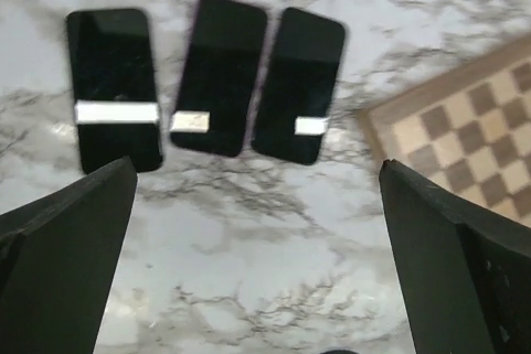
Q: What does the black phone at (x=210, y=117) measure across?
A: 6.6 cm
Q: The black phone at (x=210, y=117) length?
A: 14.3 cm
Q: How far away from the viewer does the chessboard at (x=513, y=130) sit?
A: 45.4 cm
